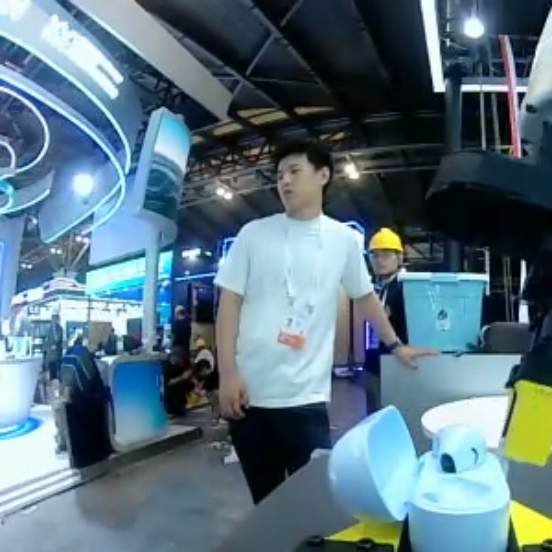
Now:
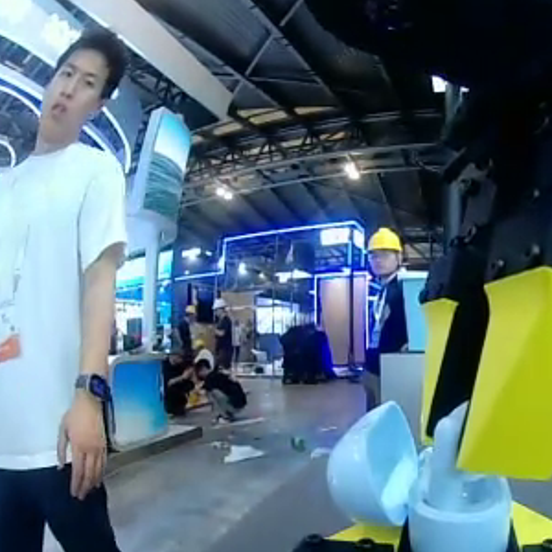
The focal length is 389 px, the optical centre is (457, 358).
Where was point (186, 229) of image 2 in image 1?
[186, 229]
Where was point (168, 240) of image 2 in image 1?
[168, 240]
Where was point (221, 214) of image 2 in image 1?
[221, 214]
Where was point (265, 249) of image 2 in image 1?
hidden
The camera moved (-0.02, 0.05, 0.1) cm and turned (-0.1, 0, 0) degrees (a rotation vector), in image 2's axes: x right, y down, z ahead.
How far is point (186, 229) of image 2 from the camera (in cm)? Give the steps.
Same point in image 1: (186, 229)
Lens distortion: too large to triangulate
Depth by eye ≈ 534.7 cm
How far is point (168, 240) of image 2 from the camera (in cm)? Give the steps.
Same point in image 1: (168, 240)
Lens distortion: too large to triangulate
Depth by eye ≈ 282.9 cm
